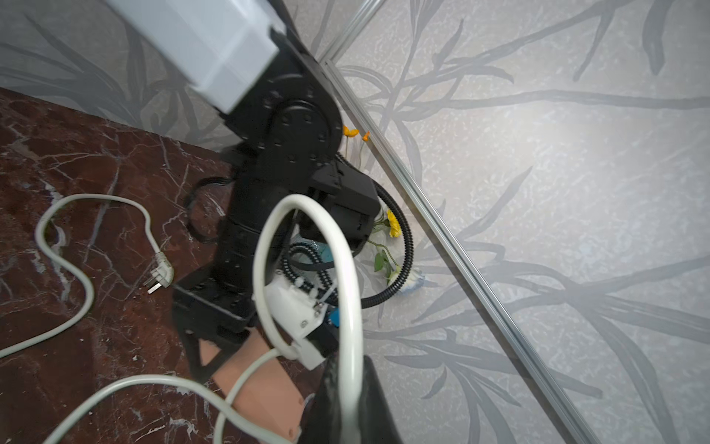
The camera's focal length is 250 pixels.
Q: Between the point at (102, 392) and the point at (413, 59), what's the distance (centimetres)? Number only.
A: 81.5
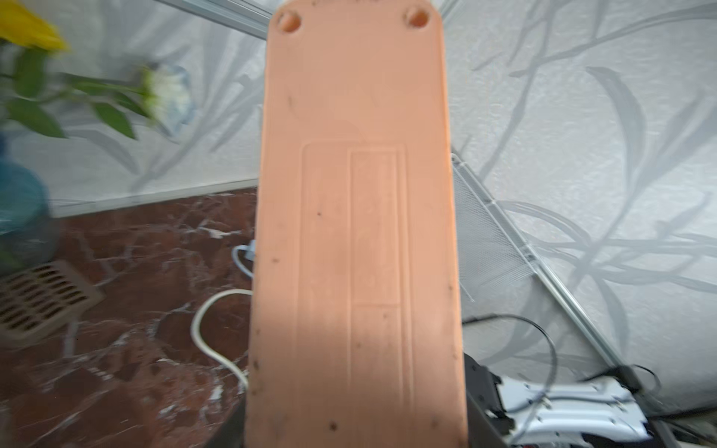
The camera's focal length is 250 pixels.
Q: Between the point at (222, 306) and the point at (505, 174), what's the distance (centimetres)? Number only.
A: 75.0
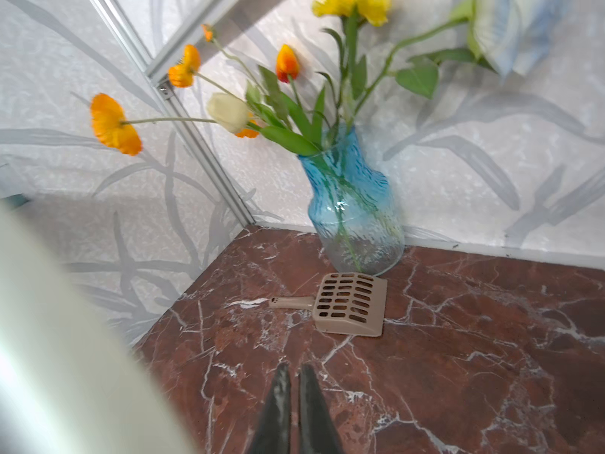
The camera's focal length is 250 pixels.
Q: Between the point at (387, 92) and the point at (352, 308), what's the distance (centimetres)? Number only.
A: 26.4
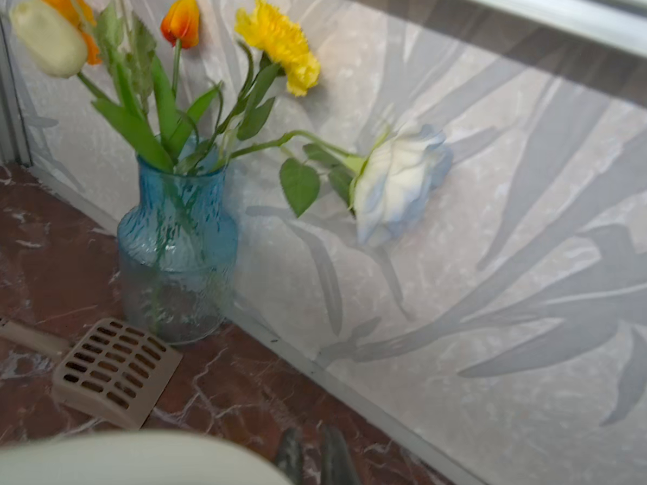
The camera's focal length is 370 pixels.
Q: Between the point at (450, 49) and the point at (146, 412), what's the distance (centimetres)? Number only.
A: 39.3
